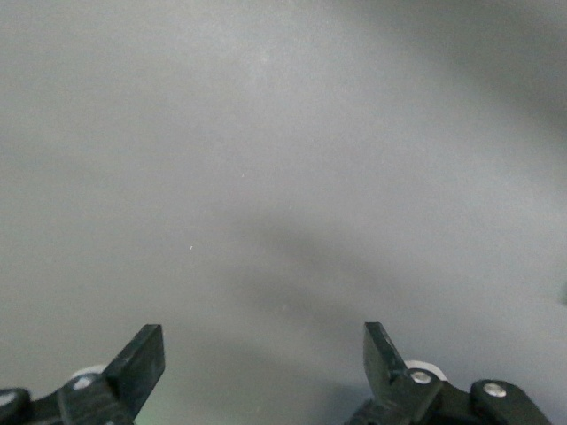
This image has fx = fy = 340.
Determine whether the spot at pixel (282, 215) is positioned farther from the camera than the spot at pixel (65, 402). Yes or no?

yes

